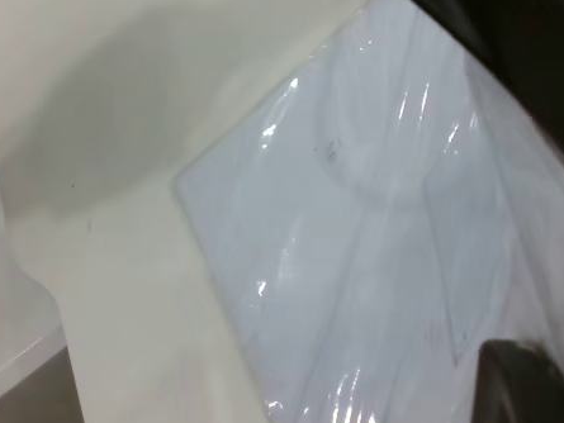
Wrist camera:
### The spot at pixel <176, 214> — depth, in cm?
Roughly 38.9 cm.

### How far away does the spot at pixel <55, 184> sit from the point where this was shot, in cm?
Roughly 45.4 cm.

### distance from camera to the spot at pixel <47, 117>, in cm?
Roughly 47.9 cm.

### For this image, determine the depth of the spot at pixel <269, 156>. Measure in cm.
Roughly 36.5 cm.

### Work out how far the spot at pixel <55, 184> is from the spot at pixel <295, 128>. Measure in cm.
Roughly 17.1 cm.

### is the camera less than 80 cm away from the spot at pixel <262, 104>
Yes.

